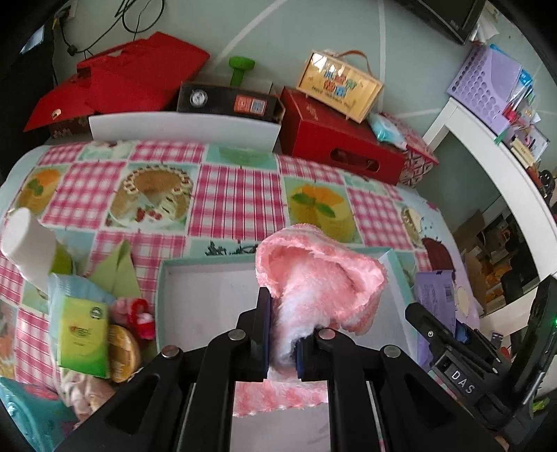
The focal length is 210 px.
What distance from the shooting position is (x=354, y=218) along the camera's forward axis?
324 mm

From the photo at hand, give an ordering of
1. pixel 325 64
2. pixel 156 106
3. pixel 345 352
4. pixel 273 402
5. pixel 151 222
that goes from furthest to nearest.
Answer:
pixel 325 64 → pixel 156 106 → pixel 151 222 → pixel 273 402 → pixel 345 352

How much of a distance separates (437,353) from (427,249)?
1.030 ft

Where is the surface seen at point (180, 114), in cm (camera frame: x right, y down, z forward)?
(-17.0, -22.0, 30.0)

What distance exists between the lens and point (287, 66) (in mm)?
468

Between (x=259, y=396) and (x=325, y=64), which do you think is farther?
(x=325, y=64)

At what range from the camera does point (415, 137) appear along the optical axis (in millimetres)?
560

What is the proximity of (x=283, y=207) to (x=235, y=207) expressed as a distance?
0.066m

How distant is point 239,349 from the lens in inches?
2.81

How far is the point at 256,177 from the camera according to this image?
0.304 m

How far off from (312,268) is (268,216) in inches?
6.91

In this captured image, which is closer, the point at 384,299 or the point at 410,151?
the point at 384,299

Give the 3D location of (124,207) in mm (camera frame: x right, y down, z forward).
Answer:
(-194, -40, 218)

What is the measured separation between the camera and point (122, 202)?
0.220 m

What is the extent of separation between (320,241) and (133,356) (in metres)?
0.163

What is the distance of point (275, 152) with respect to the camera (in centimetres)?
41.4

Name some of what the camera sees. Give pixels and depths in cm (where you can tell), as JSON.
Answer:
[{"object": "green tissue pack", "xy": [82, 342]}, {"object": "white shelf", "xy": [501, 167]}, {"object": "yellow box", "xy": [339, 85], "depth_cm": 41.5}]

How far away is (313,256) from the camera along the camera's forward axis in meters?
0.114
